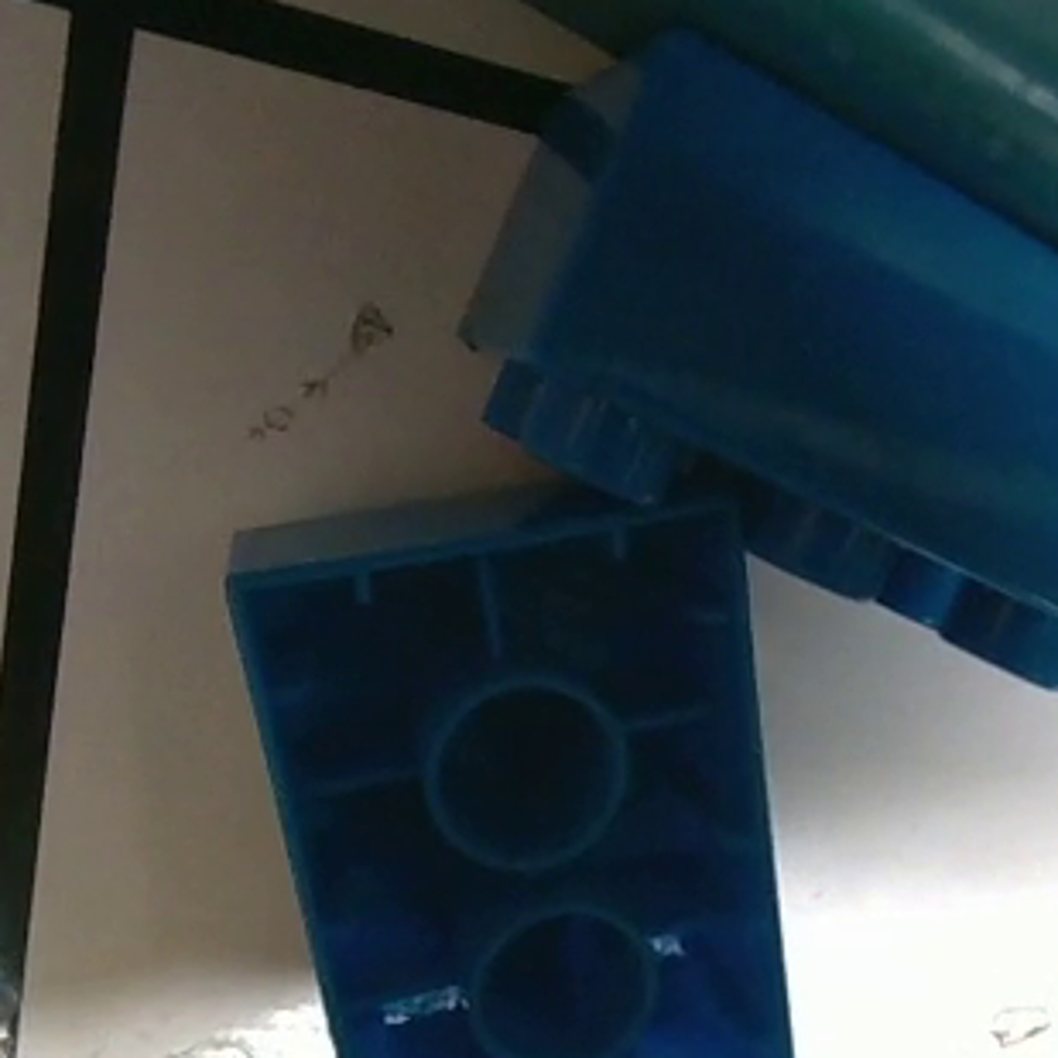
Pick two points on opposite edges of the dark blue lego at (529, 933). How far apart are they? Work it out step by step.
True span ≈ 3.3 cm
Edge pixels: (324, 981), (771, 877)
Span in the image = √((771 - 324)² + (981 - 877)²) = 459 px
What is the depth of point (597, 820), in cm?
9.1
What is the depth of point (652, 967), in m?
0.097
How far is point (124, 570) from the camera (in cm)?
9.8
